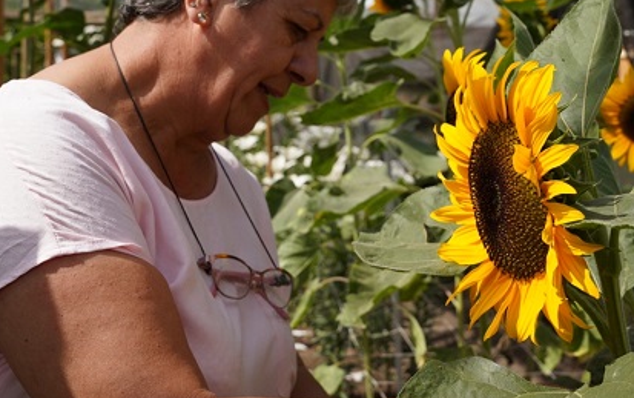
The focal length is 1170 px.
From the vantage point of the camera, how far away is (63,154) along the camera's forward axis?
1.23 metres

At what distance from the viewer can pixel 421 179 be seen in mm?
2080

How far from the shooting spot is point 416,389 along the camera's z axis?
855 millimetres

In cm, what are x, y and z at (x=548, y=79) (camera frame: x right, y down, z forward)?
(17, -9, 85)

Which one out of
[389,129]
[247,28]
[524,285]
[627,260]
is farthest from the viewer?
[389,129]

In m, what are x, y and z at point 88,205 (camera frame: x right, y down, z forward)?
(-0.23, 0.01, 1.19)

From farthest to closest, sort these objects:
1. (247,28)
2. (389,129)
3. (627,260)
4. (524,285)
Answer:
(389,129) > (247,28) > (627,260) > (524,285)

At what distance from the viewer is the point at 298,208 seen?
2.45m

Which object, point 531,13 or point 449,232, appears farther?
point 531,13

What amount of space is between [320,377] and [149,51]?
4.31 ft

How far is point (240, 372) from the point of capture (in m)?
1.45

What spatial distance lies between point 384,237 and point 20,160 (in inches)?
15.4

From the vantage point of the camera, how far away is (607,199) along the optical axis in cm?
84

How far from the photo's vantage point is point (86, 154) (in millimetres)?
1265

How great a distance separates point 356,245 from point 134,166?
433mm

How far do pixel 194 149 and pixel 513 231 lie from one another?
2.47 feet

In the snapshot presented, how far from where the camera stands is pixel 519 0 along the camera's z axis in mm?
2363

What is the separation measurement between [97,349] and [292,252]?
146 centimetres

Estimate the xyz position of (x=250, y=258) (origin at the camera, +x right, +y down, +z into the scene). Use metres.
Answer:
(-0.09, 0.08, 1.65)

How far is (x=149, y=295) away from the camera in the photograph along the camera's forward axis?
3.72 feet

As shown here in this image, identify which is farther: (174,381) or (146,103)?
(146,103)

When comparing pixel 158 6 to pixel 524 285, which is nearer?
pixel 524 285

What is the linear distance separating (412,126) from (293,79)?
4.31 feet
